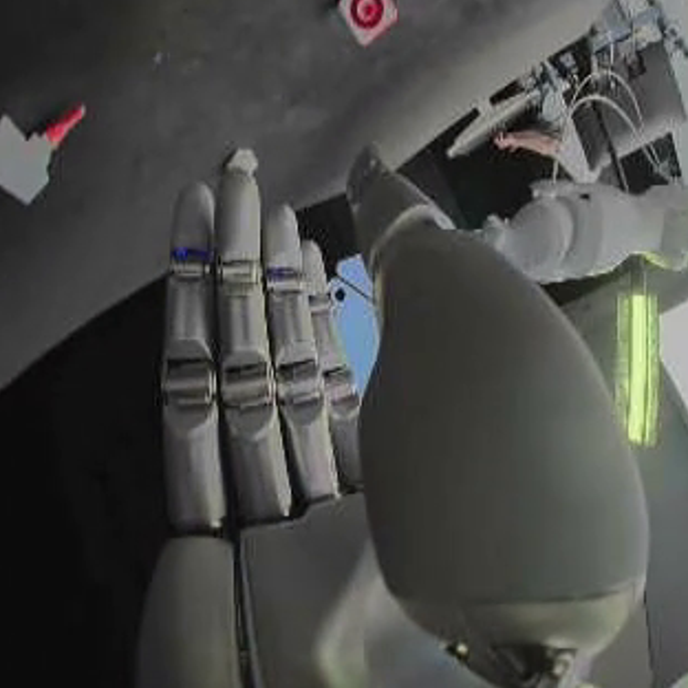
The camera is separated from pixel (272, 153) by 24.1 cm.
In this image, the depth of pixel (254, 84) is roughly 14.7 cm.
From the viewpoint of this photo, pixel (327, 166) is 37.4 cm away.
The range from the camera to pixel (461, 9) is 16.9 cm.
The estimated distance from pixel (371, 73) to pixel (272, 153) is 10.3 cm.
Relative to the camera, pixel (404, 3) sits at a depth of 14.0 cm.
The nearer to the camera, of pixel (371, 73) and pixel (490, 190), is pixel (371, 73).
